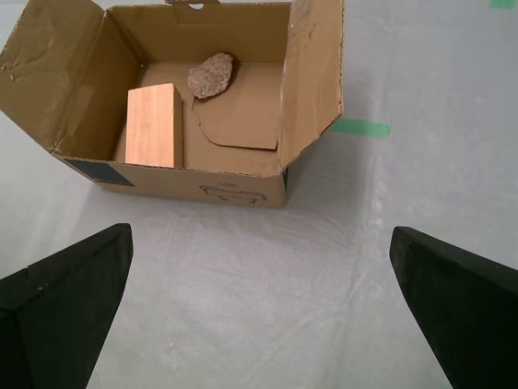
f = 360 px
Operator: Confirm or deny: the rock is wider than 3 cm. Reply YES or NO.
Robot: YES
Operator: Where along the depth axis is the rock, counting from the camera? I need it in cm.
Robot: About 44.7 cm
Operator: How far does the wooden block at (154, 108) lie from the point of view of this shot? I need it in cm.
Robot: About 42.2 cm
